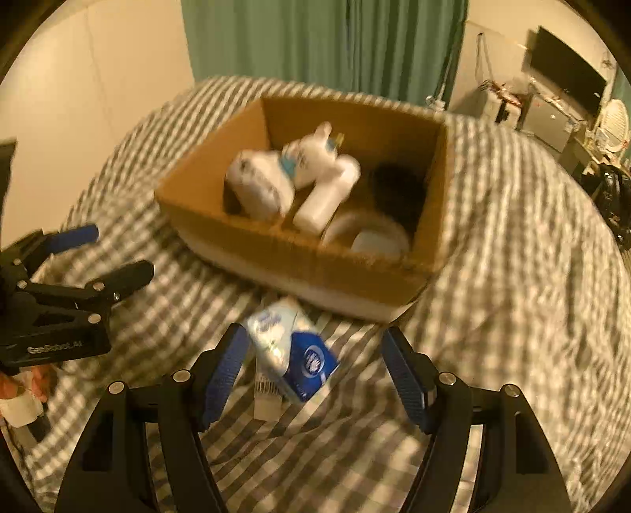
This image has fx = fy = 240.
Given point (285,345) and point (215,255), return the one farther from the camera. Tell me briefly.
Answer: Point (215,255), it's more distant.
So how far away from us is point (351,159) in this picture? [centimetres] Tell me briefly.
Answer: It's about 27.8cm away.
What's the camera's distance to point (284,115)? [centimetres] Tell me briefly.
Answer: The depth is 25.5cm.
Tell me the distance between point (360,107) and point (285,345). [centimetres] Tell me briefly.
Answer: They're about 24.0cm apart.
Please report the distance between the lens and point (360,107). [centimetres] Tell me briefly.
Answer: Approximately 21.6cm.
